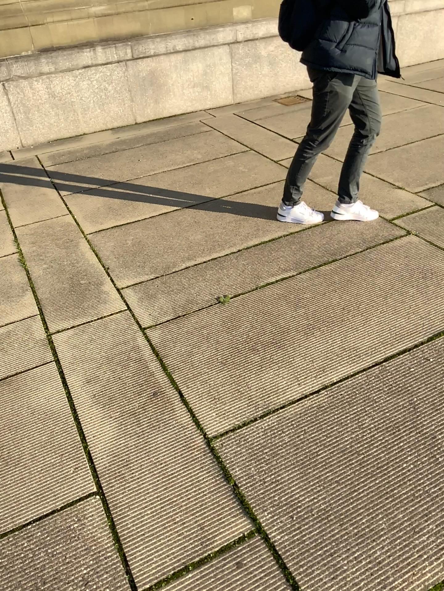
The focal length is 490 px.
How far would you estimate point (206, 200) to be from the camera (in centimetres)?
350

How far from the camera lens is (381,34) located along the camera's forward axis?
245 centimetres

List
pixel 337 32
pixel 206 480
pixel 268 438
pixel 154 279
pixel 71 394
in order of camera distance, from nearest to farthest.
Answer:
pixel 206 480 < pixel 268 438 < pixel 71 394 < pixel 337 32 < pixel 154 279

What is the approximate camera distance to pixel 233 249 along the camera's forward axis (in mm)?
2895

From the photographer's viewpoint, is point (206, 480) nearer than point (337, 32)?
Yes

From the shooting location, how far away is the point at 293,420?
180 centimetres

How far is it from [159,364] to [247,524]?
30.6 inches

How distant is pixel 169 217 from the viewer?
3.33m

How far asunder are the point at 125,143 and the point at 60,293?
2613 mm

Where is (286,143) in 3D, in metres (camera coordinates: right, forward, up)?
(0.59, 4.36, 1.31)

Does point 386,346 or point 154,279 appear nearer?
point 386,346

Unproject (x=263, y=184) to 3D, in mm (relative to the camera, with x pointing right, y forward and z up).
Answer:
(315, 3615, 774)

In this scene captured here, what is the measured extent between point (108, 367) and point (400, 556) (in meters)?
1.30

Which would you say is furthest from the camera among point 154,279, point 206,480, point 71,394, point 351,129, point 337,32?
point 351,129

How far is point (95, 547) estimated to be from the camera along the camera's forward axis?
4.82ft

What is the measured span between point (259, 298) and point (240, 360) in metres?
0.46

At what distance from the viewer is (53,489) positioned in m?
1.63

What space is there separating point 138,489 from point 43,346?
94 centimetres

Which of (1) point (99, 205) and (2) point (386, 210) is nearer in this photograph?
(2) point (386, 210)

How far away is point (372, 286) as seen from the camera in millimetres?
2480

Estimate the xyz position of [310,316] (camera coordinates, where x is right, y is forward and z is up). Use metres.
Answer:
(0.42, 2.31, -0.13)

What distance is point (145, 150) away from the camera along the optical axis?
4.51 metres

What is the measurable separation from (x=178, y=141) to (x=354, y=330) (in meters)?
3.14
